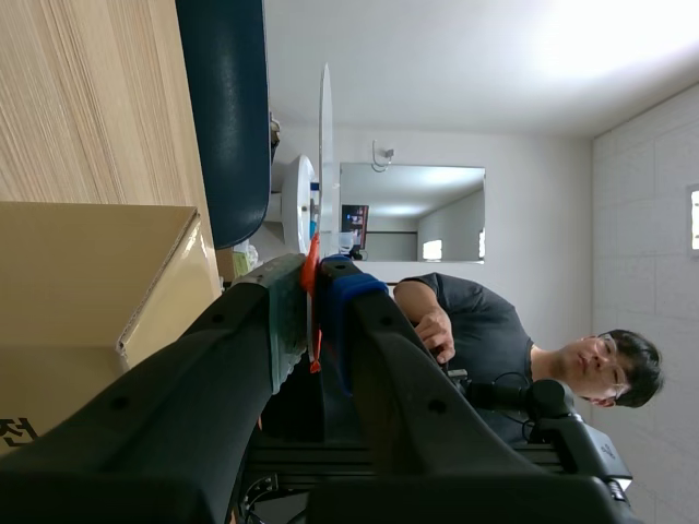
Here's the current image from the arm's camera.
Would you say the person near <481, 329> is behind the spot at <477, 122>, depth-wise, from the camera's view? no
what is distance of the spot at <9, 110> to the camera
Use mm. 219 mm or so.
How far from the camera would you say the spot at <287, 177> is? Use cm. That's 221.5 cm.
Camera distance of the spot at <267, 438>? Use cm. 87.4 cm.
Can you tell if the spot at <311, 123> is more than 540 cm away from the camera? no
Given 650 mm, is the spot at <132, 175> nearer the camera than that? yes
